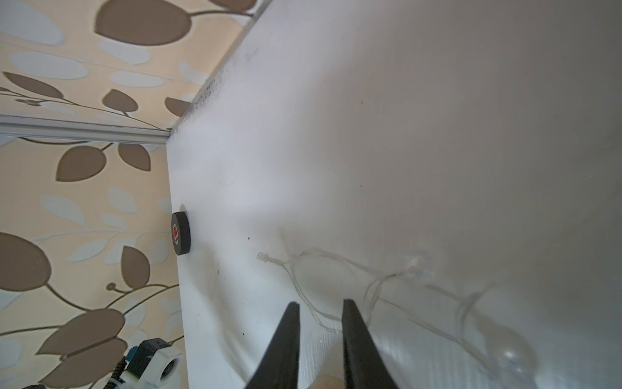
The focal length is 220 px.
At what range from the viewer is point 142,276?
1.937 feet

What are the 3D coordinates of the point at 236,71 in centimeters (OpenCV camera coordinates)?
(-9.5, -13.3, 25.9)

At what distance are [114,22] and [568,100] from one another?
366mm

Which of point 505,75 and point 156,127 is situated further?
point 156,127

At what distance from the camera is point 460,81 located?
0.339 feet

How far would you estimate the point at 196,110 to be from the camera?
36.9 cm

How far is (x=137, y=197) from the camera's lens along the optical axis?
1.959 ft

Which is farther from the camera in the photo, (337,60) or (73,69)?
(73,69)

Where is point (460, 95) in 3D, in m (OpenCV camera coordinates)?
(0.069, -0.042, 0.104)

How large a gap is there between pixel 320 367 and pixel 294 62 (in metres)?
0.243

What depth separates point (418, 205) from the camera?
0.120 m

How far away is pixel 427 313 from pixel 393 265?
0.029 metres

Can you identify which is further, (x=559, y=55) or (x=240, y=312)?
(x=240, y=312)

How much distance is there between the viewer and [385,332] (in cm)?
13.9

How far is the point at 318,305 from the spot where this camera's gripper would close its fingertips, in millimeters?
94

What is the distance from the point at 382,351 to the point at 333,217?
3.43 inches

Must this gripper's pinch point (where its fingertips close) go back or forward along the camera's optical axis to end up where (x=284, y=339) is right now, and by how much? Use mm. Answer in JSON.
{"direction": "back", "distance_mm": 23}

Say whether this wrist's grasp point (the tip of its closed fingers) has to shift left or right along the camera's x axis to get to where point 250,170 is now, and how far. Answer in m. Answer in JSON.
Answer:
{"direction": "left", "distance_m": 0.075}

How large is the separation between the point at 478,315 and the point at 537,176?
0.064m

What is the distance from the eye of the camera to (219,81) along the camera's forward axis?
29.5 centimetres

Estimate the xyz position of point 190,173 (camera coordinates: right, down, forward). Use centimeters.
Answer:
(-24.1, -3.1, 41.5)

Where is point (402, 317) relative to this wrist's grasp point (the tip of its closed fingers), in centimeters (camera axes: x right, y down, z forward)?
(5.1, 2.0, 3.5)

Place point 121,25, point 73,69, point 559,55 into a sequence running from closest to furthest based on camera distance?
point 559,55, point 121,25, point 73,69

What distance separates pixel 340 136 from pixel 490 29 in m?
0.089

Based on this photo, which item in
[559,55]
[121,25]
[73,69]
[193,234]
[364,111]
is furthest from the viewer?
[193,234]

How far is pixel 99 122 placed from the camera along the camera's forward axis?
49.0 centimetres

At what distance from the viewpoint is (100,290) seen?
1.750 ft
